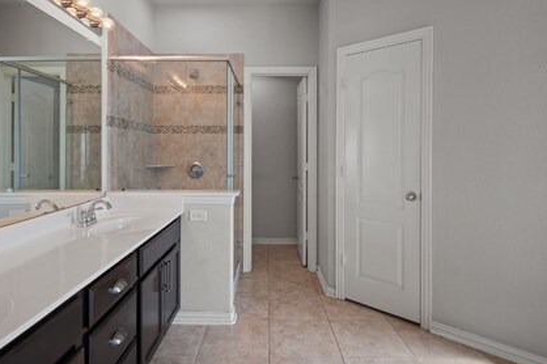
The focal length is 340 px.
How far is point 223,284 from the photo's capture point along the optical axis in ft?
8.04

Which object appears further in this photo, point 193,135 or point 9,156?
point 193,135

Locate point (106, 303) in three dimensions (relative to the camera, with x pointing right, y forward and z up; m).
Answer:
(-0.62, 1.29, -0.44)

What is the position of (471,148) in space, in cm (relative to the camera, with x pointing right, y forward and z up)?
(122, 214, 22)

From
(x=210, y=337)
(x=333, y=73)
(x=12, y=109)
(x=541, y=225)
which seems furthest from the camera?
(x=333, y=73)

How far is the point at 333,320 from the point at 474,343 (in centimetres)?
87

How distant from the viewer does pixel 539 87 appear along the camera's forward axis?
1877 mm

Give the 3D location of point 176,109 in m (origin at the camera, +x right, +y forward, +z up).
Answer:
(-0.94, 3.19, 0.70)

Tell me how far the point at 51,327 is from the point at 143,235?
28.4 inches

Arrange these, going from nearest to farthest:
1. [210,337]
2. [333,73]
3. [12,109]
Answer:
[12,109] < [210,337] < [333,73]

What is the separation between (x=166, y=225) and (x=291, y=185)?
263cm

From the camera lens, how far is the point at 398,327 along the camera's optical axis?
8.09ft

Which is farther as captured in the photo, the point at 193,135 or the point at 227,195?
the point at 193,135

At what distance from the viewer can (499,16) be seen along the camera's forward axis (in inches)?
77.4

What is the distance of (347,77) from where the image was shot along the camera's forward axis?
8.82 feet

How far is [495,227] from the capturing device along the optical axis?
2094 millimetres

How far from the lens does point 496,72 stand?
2.00 m

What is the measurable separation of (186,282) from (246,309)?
54 centimetres

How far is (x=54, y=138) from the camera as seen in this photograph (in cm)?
175

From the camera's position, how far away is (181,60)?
8.72 feet

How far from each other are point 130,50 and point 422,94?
2246mm

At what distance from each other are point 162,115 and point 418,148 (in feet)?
7.37

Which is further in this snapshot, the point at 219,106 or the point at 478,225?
the point at 219,106
